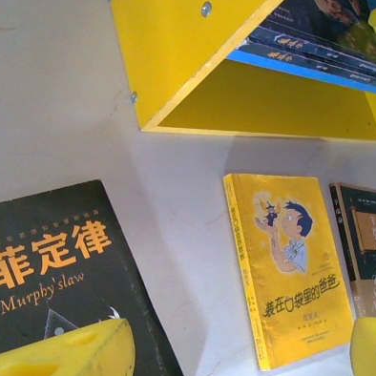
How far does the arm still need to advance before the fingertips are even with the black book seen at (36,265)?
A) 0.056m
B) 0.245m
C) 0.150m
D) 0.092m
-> C)
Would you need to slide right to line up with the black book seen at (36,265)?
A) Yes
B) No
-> B)
